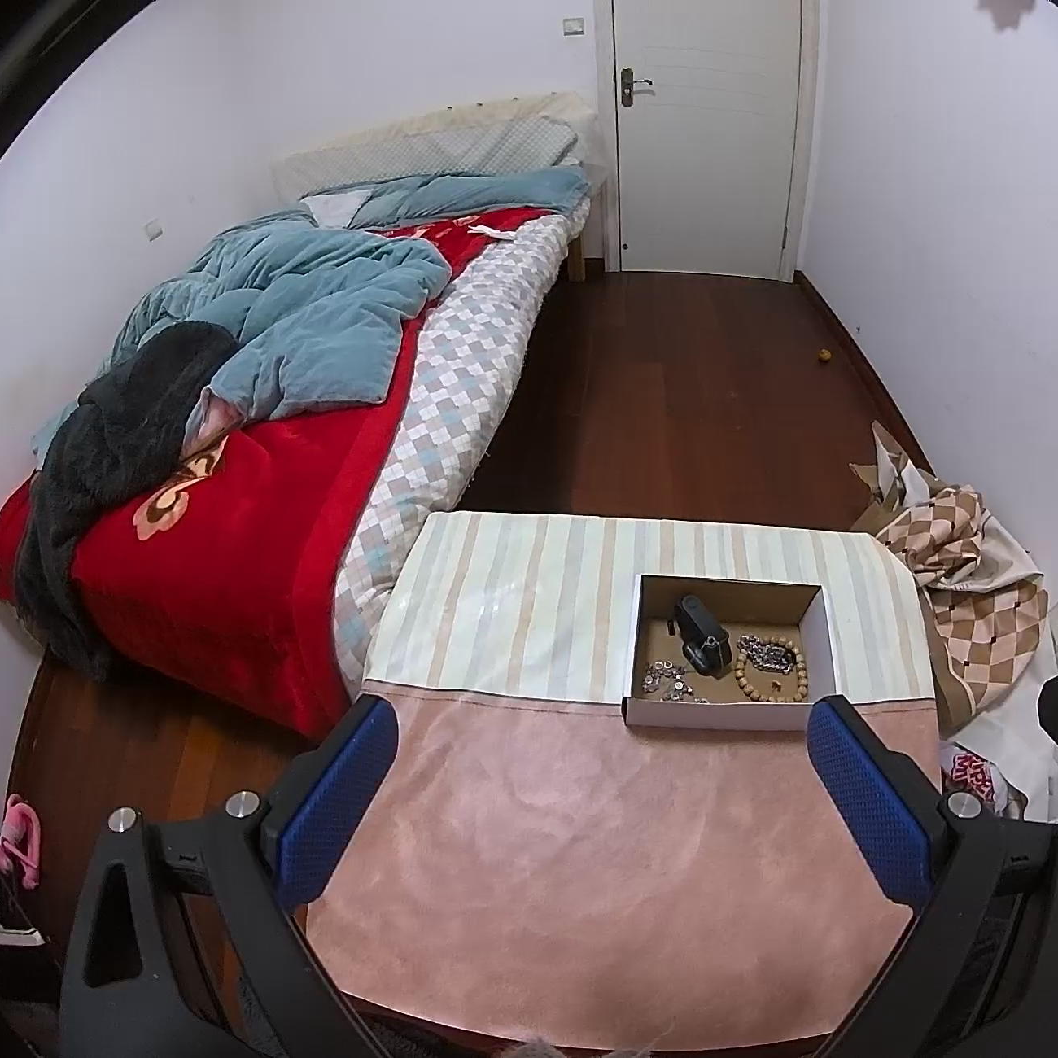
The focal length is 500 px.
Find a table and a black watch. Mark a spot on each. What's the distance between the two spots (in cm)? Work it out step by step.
Table: pixel (596, 880), depth ≈ 34.0 cm
Black watch: pixel (700, 633), depth ≈ 43.0 cm
Gap across the image ≈ 21.3 cm
Depth gap = 43.0 − 34.0 = 9.0 cm
Total distance = √(gap across the image² + depth gap²) = √(21.3² + 9.0²) = 23.1 cm
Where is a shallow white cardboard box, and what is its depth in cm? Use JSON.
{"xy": [821, 648], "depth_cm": 40.9}
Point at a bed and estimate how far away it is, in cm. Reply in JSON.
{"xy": [271, 424], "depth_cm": 65.4}
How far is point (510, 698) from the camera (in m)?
0.442
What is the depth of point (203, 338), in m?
0.680
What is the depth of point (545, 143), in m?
1.498
